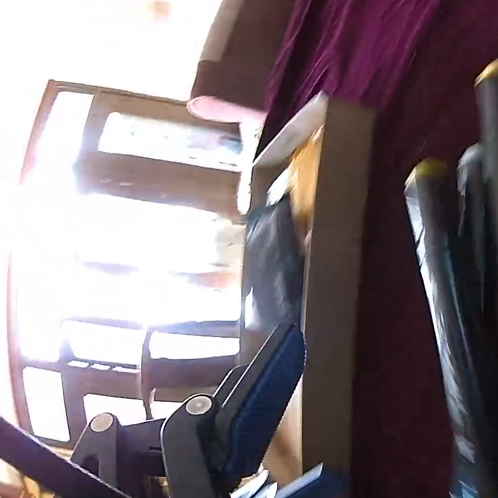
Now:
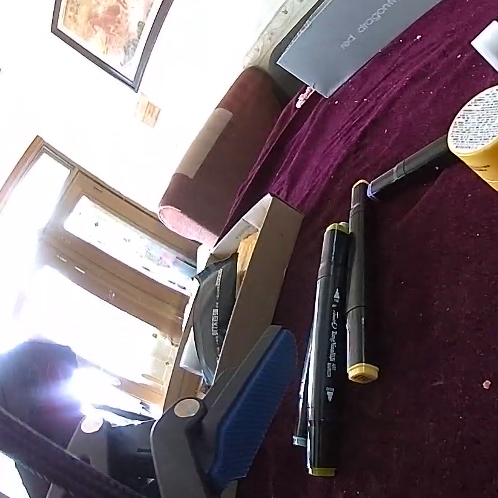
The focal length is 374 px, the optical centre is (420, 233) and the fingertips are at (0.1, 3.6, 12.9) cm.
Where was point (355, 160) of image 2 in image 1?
[448, 26]
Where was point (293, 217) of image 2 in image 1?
[360, 118]
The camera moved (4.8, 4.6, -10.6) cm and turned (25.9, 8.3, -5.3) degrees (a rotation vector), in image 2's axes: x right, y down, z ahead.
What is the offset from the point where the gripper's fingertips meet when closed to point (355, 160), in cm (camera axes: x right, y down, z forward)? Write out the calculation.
Match in image 1: (448, 26)
Lens distortion: too large to triangulate
Estimated depth: about 31.8 cm
Right of the camera: about -5.6 cm
Down from the camera: about -6.4 cm
Offset = (right, down, depth) - fingertips = (-5.6, -6.4, 31.8) - (0.1, 3.6, 12.9) = (-5.7, -10.0, 18.9) cm
Is that point where the fingertips would close? no
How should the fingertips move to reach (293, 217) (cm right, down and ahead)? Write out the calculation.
Match in image 1: (360, 118)
Lens distortion: small
Without the rotation = (360, 118) rotated by (-25.9, -8.3, 5.3) degrees = (308, 283)
Shift in y = 283 - 217 = 66 px
Pixels from centre = 283 - 233 = 50 px
Depth = (focal length * move down - pixels from centre * move ahead) / shift = (374 * 4.6 - 50 * (-10.6)) / 66 = (1720.4 - (-530)) / 66 = 2250.4 / 66 = 34.1 cm
Right of the camera: about -12.0 cm
Down from the camera: about -1.6 cm
Offset = (right, down, depth) - fingertips = (-12.0, -1.6, 34.1) - (0.1, 3.6, 12.9) = (-12.1, -5.2, 21.2) cm
Is that point where the fingertips would close? no
